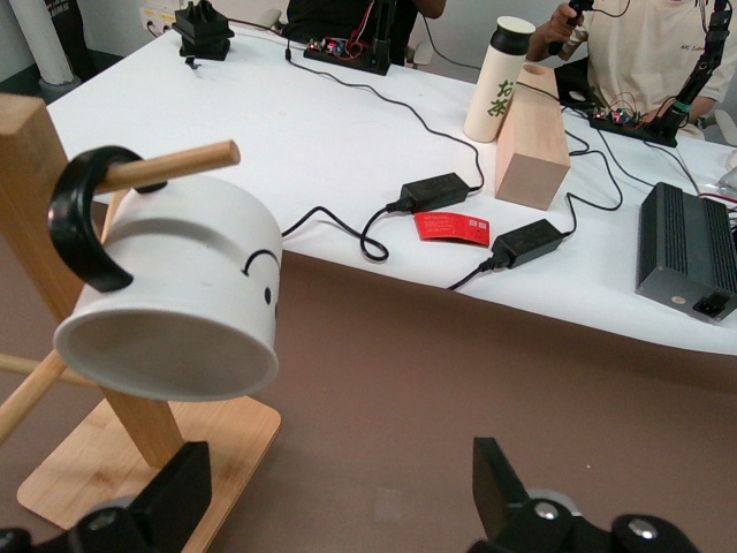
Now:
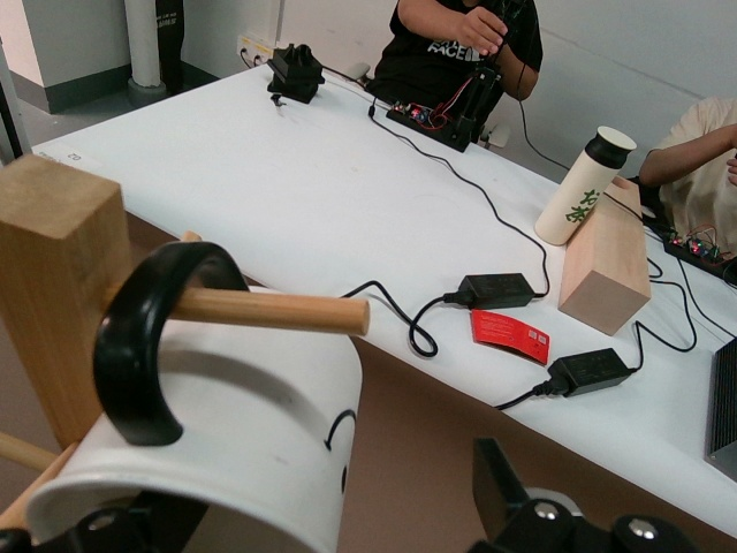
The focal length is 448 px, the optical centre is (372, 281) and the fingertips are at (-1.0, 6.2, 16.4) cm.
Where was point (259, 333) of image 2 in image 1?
[180, 196]
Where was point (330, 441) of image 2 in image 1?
[247, 270]
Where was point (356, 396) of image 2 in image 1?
[274, 242]
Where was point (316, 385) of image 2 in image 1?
[230, 226]
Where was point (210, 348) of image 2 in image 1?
[146, 216]
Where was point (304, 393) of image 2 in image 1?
[220, 232]
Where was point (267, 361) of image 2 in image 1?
[189, 215]
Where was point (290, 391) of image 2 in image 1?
[209, 232]
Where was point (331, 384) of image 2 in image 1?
[243, 224]
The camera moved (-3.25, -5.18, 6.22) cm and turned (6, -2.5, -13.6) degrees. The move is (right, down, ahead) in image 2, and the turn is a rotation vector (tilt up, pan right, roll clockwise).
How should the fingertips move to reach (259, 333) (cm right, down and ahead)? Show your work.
Same point in image 1: (180, 196)
Lens distortion: small
Corrected for the turn = (180, 196) rotated by (-6, 2.5, 13.6) degrees = (225, 206)
Shift in y = 206 - 333 = -127 px
Pixels from centre = 206 - 281 = -75 px
Depth = (focal length · move down - pixels from centre · move ahead) / shift = (448 · (-5.18) - (-75) · 6.22) / (-127) = (-2320.64 - (-466.5)) / (-127) = -1854.14 / (-127) = 14.6 cm
Right of the camera = (x - centre x) · depth / focal length = (259 - 372) · 14.6 / 448 = -3.7 cm
Down from the camera = (y - centre y) · depth / focal length = (333 - 281) · 14.6 / 448 = 1.7 cm
From the fingertips = (right, down, depth) - fingertips = (-3.7, 1.7, 14.6) - (-1.0, 6.2, 16.4) = (-2.7, -4.5, -1.8) cm
Would closing now pinch that exact spot? no
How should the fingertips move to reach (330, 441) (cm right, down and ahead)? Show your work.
Same point in image 1: (247, 270)
Lens distortion: small
Corrected for the turn = (247, 270) rotated by (-6, 2.5, 13.6) degrees = (268, 290)
Shift in y = 290 - 441 = -151 px
Pixels from centre = 290 - 281 = 9 px
Depth = (focal length · move down - pixels from centre · move ahead) / shift = (448 · (-5.18) - 9 · 6.22) / (-151) = (-2320.64 - 55.98) / (-151) = -2376.62 / (-151) = 15.7 cm
Right of the camera = (x - centre x) · depth / focal length = (330 - 372) · 15.7 / 448 = -1.5 cm
Down from the camera = (y - centre y) · depth / focal length = (441 - 281) · 15.7 / 448 = 5.6 cm
From the fingertips = (right, down, depth) - fingertips = (-1.5, 5.6, 15.7) - (-1.0, 6.2, 16.4) = (-0.5, -0.6, -0.7) cm
Would closing now pinch that exact spot? yes
